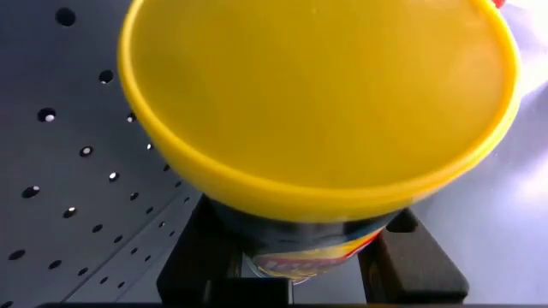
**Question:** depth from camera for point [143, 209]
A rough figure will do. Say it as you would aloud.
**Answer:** twenty centimetres

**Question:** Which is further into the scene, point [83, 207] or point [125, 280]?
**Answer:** point [125, 280]

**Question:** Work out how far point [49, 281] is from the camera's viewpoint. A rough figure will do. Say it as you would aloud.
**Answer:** seventeen centimetres

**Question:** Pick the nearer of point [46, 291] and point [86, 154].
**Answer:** point [86, 154]

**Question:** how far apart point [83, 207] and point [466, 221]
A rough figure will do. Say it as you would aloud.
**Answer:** twenty-nine centimetres

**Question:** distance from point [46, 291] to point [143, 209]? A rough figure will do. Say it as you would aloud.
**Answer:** seven centimetres

